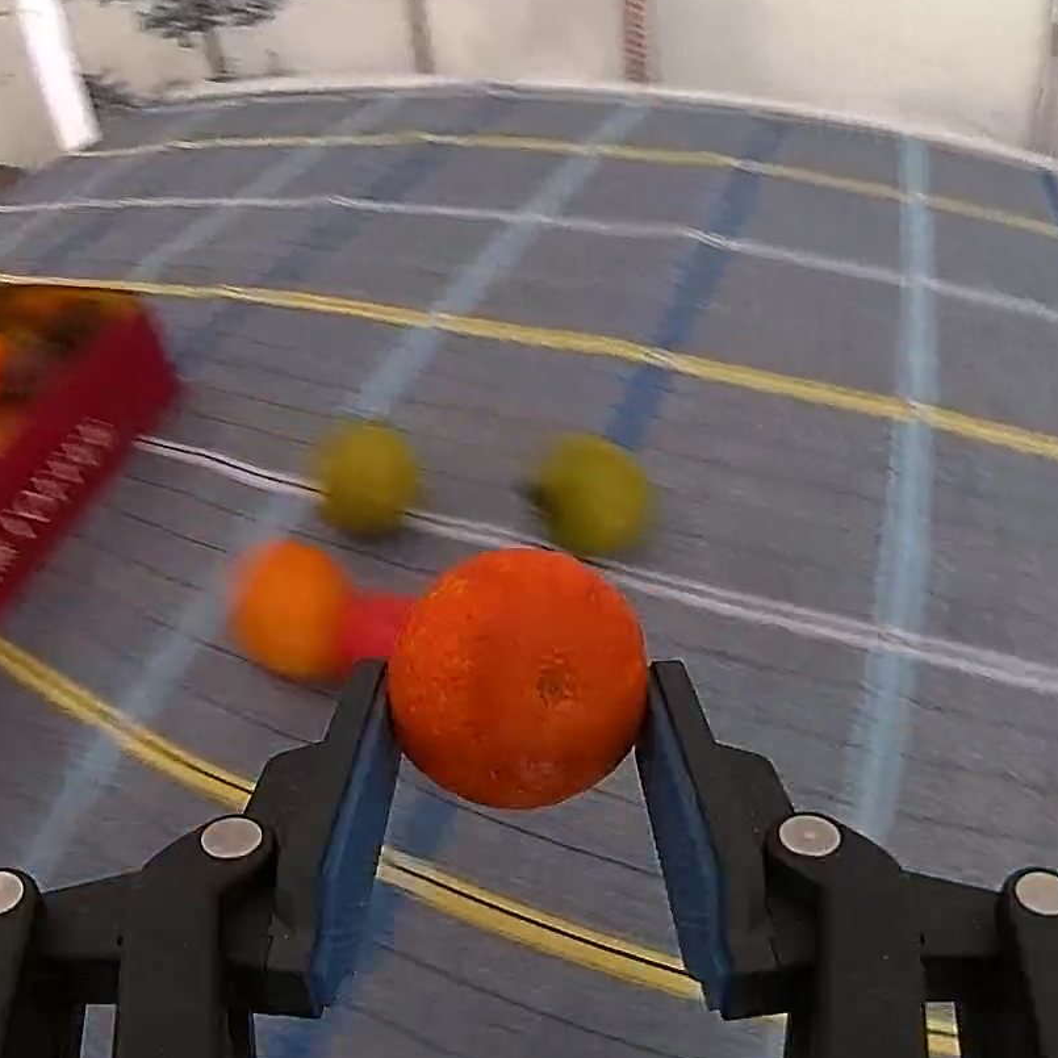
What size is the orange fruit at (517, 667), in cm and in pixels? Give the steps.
True size: about 3.6 cm
Edge pixels: (517, 550), (517, 808)
Apparent size = 808 - 550 = 258 px
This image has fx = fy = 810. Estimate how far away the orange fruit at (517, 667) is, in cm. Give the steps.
Depth = focal length * true size / apparent size = 810 * 3.6 / 258 = 11.3 cm
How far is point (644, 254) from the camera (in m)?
0.387
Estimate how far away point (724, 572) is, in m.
0.240
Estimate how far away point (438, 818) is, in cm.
19.1
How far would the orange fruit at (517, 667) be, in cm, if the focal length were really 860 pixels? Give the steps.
Depth = focal length * true size / apparent size = 860 * 3.6 / 258 = 12.0 cm
